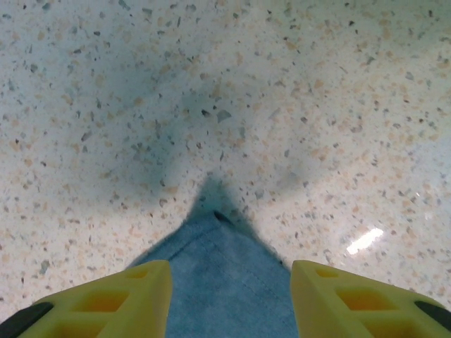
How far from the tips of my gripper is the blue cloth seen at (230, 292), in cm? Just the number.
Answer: 3.7
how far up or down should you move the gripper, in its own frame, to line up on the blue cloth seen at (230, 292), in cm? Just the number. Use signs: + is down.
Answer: 3.2
